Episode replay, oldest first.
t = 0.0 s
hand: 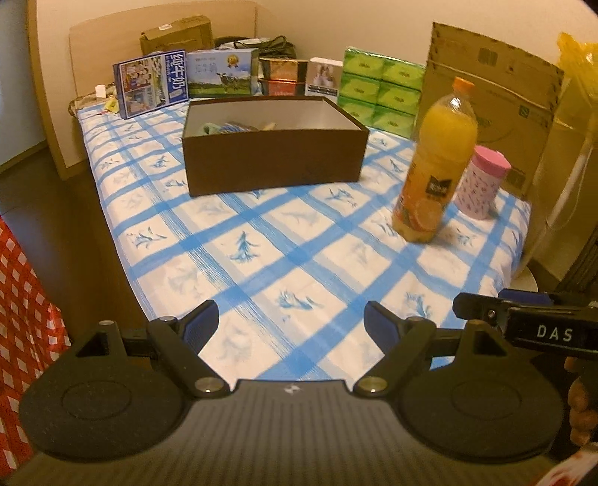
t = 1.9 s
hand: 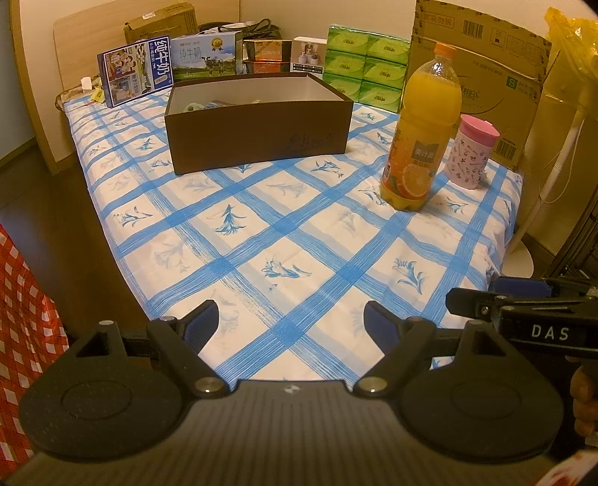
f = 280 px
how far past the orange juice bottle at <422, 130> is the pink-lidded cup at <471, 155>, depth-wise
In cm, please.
roughly 11.2 cm
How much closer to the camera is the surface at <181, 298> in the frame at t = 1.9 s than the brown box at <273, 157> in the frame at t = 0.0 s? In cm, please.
17.8 cm
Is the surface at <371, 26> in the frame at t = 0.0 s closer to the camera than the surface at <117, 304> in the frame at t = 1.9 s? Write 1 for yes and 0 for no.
0
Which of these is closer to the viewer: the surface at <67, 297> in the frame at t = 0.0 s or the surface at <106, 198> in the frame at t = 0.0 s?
the surface at <106, 198> in the frame at t = 0.0 s
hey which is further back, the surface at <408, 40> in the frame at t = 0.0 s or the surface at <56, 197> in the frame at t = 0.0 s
the surface at <56, 197> in the frame at t = 0.0 s
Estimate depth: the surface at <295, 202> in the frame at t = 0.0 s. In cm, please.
roughly 49.2 cm
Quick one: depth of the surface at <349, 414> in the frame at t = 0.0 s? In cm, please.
roughly 4.9 cm
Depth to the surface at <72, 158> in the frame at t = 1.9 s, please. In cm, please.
roughly 139.4 cm
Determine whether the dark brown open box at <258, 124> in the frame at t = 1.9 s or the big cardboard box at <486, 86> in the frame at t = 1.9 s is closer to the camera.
the dark brown open box
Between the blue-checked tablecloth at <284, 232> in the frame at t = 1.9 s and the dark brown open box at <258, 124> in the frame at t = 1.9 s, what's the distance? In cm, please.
roughly 20.4 cm
